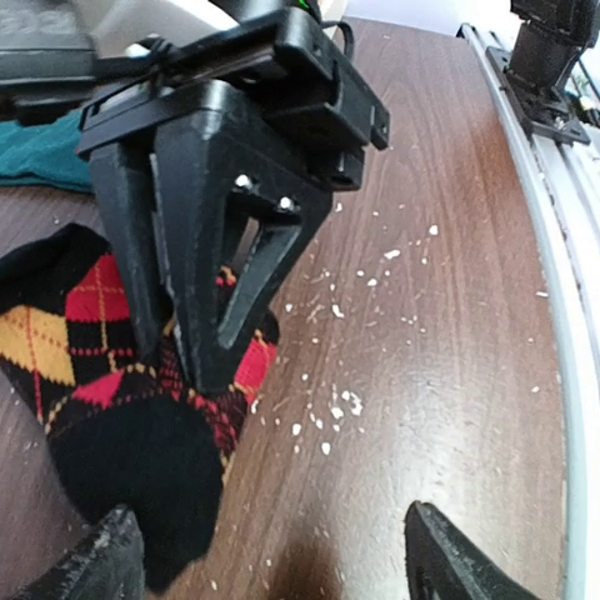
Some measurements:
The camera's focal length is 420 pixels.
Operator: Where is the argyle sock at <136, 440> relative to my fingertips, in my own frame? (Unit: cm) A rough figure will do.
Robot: left 4, up 1 and forward 2
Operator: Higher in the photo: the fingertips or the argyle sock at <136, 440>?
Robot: the argyle sock at <136, 440>
